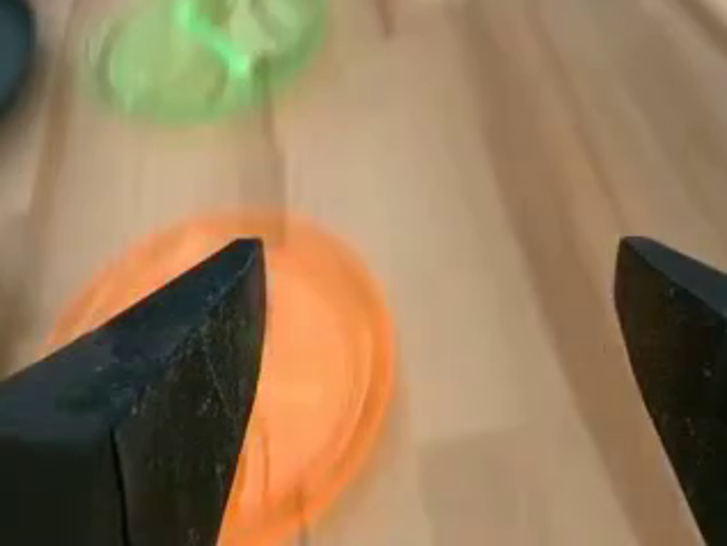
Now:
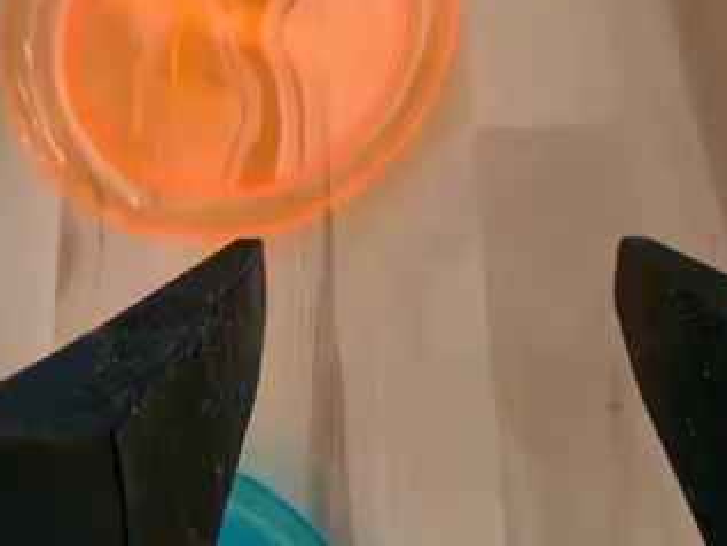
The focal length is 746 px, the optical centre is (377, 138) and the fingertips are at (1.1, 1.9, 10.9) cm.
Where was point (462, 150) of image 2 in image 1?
[407, 462]
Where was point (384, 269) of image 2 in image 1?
out of view
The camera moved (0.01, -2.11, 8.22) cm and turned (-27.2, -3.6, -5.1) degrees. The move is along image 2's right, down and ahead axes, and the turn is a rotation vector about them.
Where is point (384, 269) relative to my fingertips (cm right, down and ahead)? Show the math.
Match in image 1: out of view, so can't triangulate
Estimated depth ≈ 22.4 cm
Right of the camera = (x − centre x) × depth / focal length = (384 − 377) × 22.4 / 746 = 0.2 cm
Down from the camera = (y − centre y) × depth / focal length = (269 − 138) × 22.4 / 746 = 3.9 cm
From the fingertips = (right, down, depth) − fingertips = (0.2, 3.9, 22.4) − (1.1, 1.9, 10.9) = (-0.9, 2.0, 11.5) cm
Between the fingers? no
